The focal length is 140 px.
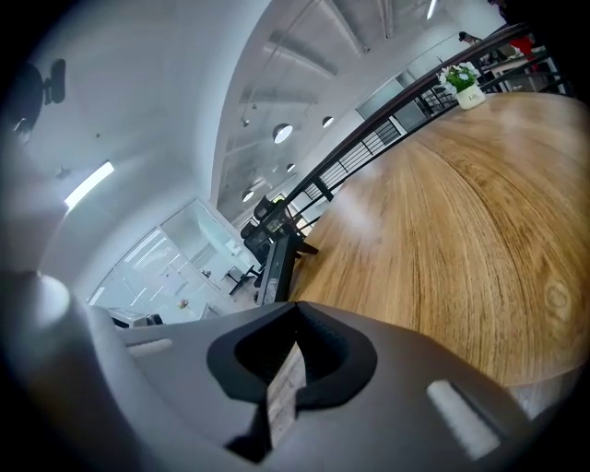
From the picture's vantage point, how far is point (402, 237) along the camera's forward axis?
0.639 feet

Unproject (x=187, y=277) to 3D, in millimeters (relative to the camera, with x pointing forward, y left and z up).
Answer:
(2126, 2000, -788)

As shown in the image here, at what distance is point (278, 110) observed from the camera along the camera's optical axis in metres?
3.092

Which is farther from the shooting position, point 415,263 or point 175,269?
point 175,269

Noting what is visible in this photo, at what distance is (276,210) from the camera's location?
55.39 inches

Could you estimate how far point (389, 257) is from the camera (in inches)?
7.38

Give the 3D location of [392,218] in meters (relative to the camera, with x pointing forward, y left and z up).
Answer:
(0.249, -0.195, 0.033)

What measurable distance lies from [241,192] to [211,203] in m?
2.448

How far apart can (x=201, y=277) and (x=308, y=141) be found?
245.91 inches

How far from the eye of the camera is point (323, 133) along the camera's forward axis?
4909 millimetres

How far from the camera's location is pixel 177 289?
191.8 cm

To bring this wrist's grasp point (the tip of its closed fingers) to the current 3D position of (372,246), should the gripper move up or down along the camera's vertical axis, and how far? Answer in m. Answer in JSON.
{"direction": "up", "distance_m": 0.030}

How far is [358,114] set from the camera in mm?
3823

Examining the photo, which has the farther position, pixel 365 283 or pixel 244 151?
pixel 244 151

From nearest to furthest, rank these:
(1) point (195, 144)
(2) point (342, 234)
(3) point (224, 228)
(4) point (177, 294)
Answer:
(2) point (342, 234), (1) point (195, 144), (4) point (177, 294), (3) point (224, 228)

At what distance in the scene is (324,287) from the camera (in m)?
0.252

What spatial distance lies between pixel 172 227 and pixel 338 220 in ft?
10.513

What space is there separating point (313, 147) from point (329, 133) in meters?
0.965

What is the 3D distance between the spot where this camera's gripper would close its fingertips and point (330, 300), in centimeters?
13.7

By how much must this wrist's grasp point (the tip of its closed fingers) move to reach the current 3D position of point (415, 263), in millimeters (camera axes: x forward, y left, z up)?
(39, -161, 16)

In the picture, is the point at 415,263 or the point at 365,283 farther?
the point at 365,283

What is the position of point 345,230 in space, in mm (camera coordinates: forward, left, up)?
(367, -134, 9)

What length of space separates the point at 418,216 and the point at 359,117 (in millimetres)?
5932

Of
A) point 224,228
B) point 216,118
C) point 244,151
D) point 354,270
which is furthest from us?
point 244,151

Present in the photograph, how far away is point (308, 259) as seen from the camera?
40.9 cm

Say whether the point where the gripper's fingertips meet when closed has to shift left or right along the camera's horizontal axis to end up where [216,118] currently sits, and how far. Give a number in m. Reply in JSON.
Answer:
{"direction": "left", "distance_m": 0.885}

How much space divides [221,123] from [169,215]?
6.326 ft
